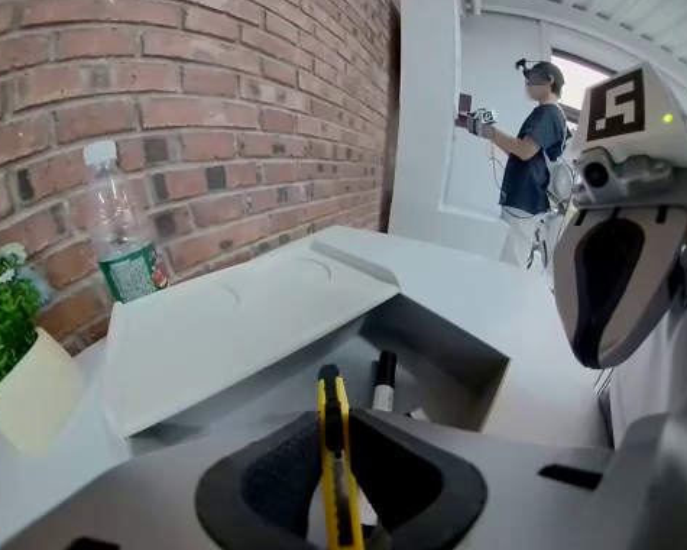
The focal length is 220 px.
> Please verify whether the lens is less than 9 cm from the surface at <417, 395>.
no
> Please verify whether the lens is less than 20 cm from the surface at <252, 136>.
no
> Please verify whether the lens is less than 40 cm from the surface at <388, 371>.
yes
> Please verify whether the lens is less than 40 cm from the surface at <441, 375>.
yes
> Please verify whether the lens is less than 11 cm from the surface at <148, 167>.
no
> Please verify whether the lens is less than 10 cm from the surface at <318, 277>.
no
